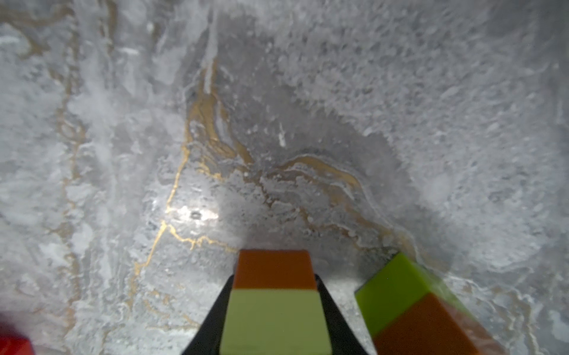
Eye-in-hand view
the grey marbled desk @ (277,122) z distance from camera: 69 mm
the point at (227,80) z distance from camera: 64 mm
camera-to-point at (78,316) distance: 100 mm
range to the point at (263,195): 79 mm
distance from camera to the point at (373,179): 78 mm
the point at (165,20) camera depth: 58 mm
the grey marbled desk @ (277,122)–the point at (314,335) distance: 64 mm
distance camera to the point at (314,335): 61 mm
